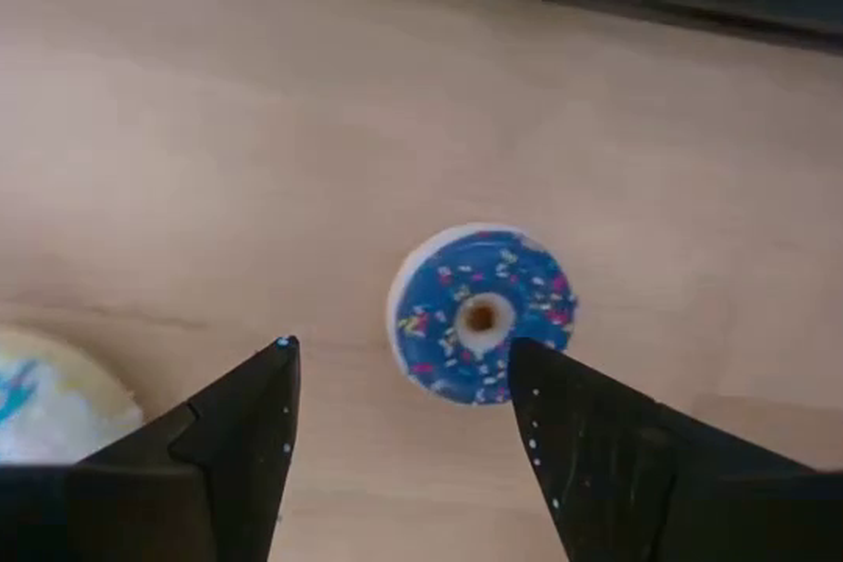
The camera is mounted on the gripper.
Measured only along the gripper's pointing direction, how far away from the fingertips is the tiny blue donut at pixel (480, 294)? 2.3 centimeters.
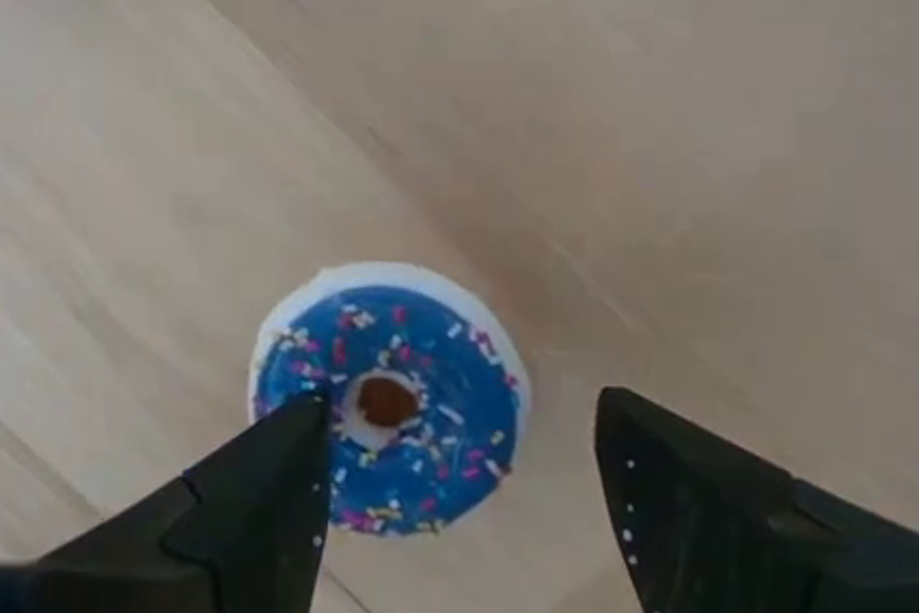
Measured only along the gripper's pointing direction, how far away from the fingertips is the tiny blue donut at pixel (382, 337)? 0.7 centimeters.
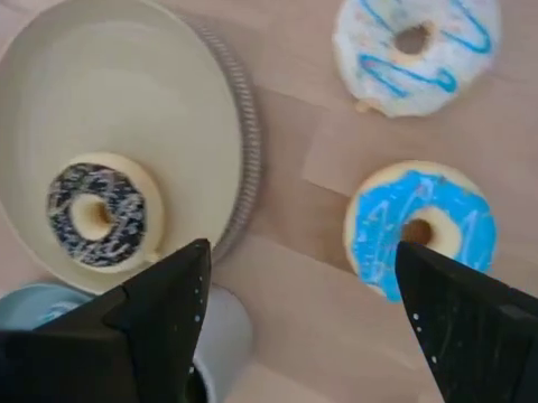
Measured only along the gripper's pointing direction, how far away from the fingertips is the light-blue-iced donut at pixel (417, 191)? 8.9 centimeters.
